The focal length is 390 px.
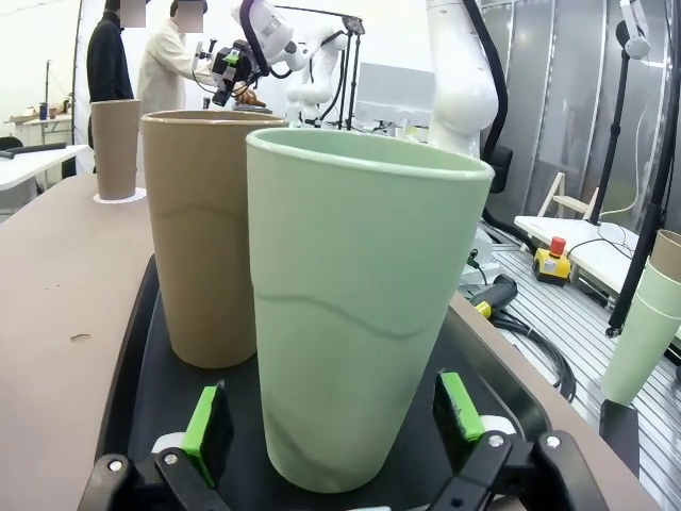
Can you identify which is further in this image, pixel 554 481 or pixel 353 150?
pixel 353 150

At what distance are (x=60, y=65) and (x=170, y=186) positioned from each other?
4.22m

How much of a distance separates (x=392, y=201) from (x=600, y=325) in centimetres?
77.2

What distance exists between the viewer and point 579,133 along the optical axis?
236.6cm

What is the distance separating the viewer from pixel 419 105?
2138 millimetres

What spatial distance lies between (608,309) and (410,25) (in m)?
2.75

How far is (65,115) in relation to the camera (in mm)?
2897

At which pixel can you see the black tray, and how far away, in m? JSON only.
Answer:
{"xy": [129, 363], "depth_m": 0.217}

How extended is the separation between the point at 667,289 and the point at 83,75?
3535mm

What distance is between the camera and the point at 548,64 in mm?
2514

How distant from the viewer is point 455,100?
1.911ft

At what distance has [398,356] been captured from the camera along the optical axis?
0.408ft

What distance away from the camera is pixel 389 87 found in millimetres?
2071

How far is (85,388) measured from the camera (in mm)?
210

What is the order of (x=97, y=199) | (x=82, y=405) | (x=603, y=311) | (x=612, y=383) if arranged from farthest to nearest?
(x=603, y=311)
(x=97, y=199)
(x=612, y=383)
(x=82, y=405)

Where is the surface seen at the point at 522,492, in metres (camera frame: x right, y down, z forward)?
(0.054, 0.065, 0.088)

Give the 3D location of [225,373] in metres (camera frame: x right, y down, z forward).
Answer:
(-0.068, 0.068, 0.229)

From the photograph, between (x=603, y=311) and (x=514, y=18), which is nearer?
(x=603, y=311)

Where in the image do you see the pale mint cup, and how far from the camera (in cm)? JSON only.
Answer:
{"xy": [362, 320], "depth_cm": 11.4}
